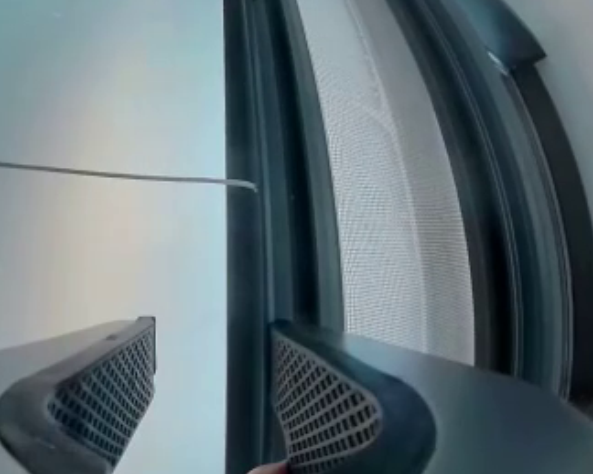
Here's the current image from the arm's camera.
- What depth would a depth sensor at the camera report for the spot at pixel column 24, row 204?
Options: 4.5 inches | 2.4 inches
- 4.5 inches
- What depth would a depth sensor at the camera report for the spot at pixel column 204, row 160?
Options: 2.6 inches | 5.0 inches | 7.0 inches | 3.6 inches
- 7.0 inches
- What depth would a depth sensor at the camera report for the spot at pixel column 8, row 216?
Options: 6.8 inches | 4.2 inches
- 4.2 inches
